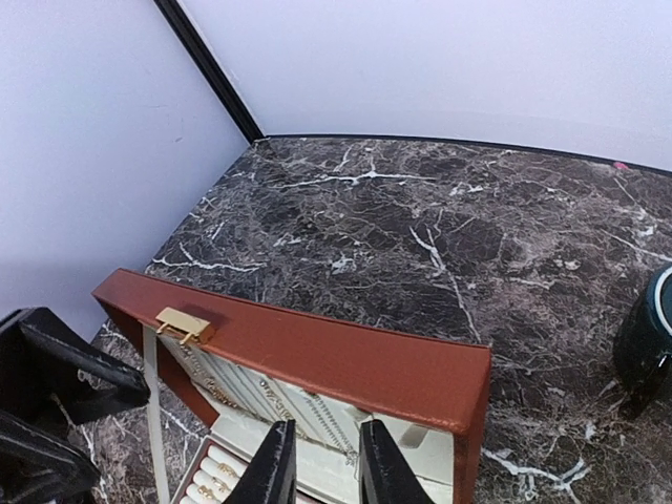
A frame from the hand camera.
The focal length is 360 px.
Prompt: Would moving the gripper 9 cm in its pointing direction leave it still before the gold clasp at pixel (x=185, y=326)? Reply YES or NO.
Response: NO

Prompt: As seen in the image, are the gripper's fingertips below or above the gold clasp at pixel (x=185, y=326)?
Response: The gripper's fingertips appear below the gold clasp at pixel (x=185, y=326) in the image.

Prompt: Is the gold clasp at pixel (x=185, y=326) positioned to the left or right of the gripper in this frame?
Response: Left, judging by the image.

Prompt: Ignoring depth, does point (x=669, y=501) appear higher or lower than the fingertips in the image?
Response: Point (x=669, y=501) is lower in the image.

